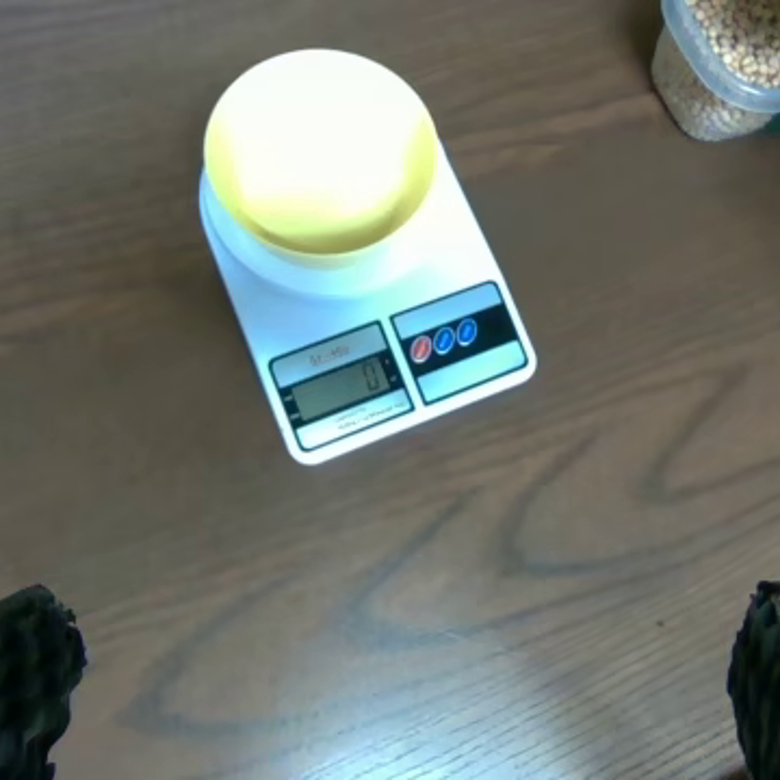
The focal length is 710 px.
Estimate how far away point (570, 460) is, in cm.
41.3
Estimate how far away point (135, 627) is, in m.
0.366
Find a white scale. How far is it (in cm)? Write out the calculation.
Location: (386, 339)
Opposite edges: (241, 327), (480, 234)
Size in the image = √((480 − 241)² + (327 − 234)²) = 256 px
Actual size ≈ 14.9 cm
Distance = focal length × actual size / size in the image = 710 × 14.9 / 256 = 41.3 cm
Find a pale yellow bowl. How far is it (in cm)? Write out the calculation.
Location: (323, 131)
Opposite edges: (244, 74), (397, 227)
Size in the image = √((397 − 244)² + (227 − 74)²) = 216 px
Actual size ≈ 11.1 cm
Distance = focal length × actual size / size in the image = 710 × 11.1 / 216 = 36.5 cm
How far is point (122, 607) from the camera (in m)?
0.368
